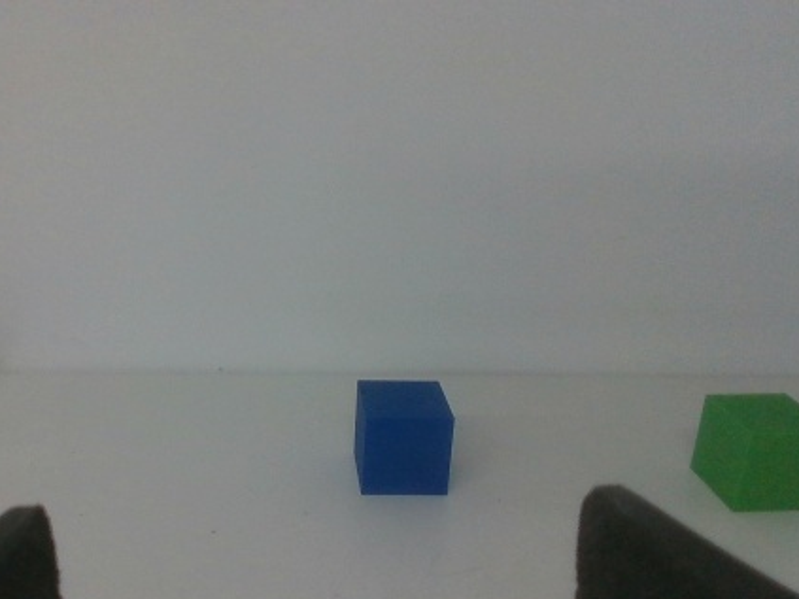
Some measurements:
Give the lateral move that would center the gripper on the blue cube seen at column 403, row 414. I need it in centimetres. 5.7 right
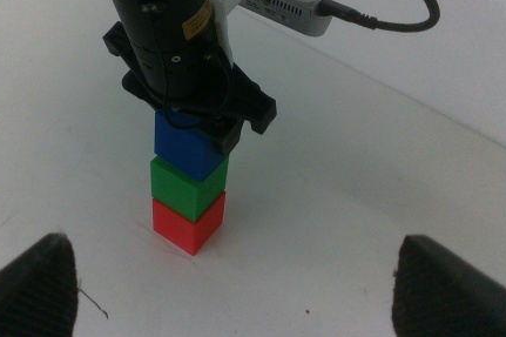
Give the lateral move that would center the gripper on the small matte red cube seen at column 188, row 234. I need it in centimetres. 2.6 left
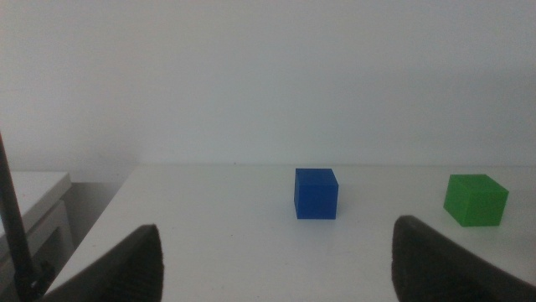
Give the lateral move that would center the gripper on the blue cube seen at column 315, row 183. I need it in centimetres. 5.7 right
